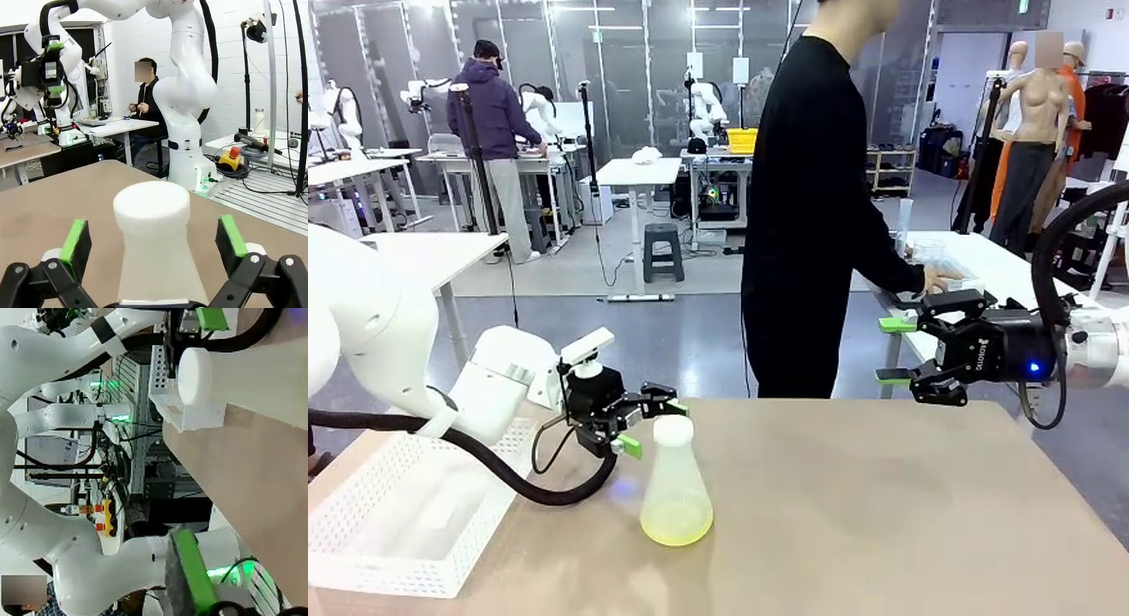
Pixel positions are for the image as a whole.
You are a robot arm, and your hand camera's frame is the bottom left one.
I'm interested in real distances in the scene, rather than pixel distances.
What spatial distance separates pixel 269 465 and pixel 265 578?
0.340 meters

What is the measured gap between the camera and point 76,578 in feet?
2.676

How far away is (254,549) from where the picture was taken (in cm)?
62.2

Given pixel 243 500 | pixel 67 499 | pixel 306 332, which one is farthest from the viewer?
pixel 67 499

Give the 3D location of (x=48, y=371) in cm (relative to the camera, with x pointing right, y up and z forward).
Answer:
(-15.4, 13.4, 64.2)

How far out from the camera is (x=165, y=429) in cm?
103.7

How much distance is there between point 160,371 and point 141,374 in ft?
3.176

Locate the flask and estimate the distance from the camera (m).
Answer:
(275, 380), 0.399 m

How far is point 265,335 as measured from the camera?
0.581 metres

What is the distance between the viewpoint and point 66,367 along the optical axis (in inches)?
25.62

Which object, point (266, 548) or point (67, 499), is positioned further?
point (67, 499)

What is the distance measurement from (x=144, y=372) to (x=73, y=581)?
1153 mm

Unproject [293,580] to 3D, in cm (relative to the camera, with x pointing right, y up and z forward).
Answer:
(17.4, -14.4, 52.2)

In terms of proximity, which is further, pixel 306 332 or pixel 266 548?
pixel 266 548

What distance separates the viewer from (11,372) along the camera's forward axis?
0.620m

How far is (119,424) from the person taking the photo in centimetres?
199.4

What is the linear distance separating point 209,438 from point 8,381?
14.01 inches

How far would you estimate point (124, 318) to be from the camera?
2.124 feet
